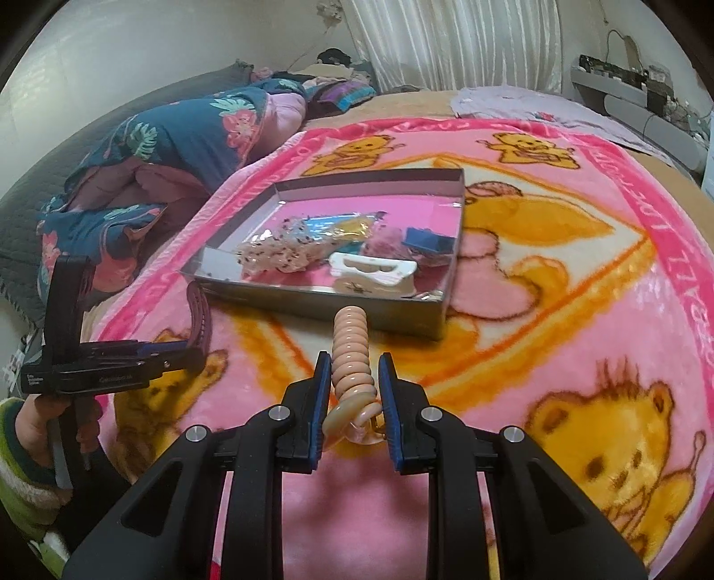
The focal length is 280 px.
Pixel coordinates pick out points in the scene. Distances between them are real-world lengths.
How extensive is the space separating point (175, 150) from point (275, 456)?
64.4 cm

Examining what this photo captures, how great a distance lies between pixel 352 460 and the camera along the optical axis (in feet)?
0.456

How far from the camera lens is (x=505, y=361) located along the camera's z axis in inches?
6.36

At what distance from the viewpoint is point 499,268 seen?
0.223 m

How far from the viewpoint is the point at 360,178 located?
1.187 ft

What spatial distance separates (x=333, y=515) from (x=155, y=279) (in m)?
0.457

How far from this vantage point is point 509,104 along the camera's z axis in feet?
2.327

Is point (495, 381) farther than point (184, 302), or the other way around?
point (184, 302)

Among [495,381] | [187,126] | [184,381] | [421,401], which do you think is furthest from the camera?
[187,126]

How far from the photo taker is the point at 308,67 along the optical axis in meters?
1.821

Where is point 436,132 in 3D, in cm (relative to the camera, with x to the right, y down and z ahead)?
(19.4, -37.9, 54.3)

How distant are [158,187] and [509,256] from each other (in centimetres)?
74.9

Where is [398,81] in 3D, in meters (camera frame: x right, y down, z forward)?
(0.428, -2.056, 2.043)

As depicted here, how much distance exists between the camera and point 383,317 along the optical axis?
0.191 metres

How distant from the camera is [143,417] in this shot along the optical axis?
0.189 meters

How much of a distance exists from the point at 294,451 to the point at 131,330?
1.283ft

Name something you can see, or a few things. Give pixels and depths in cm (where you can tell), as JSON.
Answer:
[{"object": "peach spiral hair tie", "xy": [350, 353]}, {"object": "pink teddy-bear blanket", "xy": [558, 286], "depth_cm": 18.7}, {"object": "grey tray", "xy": [321, 299], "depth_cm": 19.9}]

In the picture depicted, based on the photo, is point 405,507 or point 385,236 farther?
point 385,236
